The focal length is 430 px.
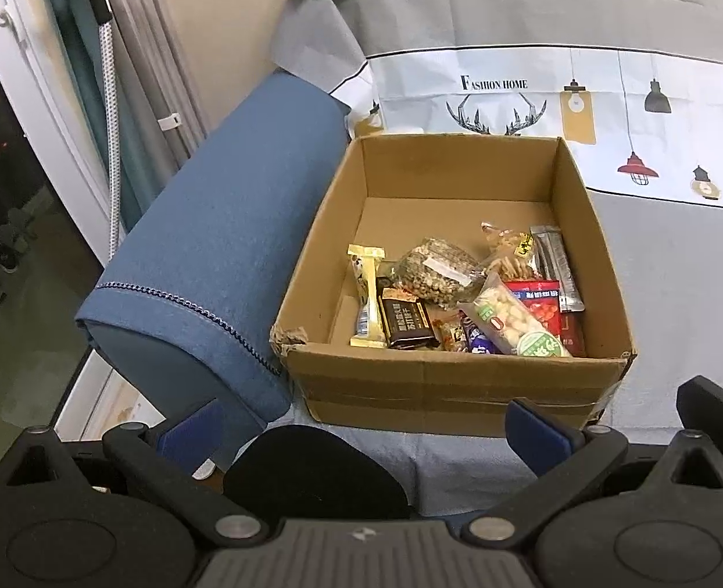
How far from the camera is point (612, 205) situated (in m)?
0.562

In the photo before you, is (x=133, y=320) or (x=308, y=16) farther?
(x=308, y=16)

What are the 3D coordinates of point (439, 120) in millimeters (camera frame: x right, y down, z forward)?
(141, -315, 733)

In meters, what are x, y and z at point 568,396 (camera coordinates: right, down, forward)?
(0.162, 0.080, 0.305)

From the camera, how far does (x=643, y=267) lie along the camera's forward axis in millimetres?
474

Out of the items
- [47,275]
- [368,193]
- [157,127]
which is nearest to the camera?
[368,193]

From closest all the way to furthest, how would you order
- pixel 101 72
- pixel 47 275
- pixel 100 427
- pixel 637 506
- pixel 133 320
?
1. pixel 637 506
2. pixel 133 320
3. pixel 101 72
4. pixel 100 427
5. pixel 47 275

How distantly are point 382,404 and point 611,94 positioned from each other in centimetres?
67.6

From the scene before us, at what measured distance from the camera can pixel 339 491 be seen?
0.364m

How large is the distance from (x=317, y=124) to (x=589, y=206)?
15.96 inches

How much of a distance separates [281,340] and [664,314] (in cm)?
42.9

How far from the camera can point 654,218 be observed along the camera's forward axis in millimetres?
528

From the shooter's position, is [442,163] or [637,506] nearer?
[637,506]

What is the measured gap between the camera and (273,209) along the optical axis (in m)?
0.458

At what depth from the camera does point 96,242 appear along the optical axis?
3.399ft

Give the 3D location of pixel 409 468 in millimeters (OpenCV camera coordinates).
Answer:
(46, 167, 390)

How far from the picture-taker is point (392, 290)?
45.9 cm

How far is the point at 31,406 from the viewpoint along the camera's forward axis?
878 millimetres

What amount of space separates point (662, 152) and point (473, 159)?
1.299 feet

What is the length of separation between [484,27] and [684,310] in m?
0.572

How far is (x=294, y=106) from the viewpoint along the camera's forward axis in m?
0.616

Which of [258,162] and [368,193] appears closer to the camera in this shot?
[258,162]

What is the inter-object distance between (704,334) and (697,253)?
15.0cm
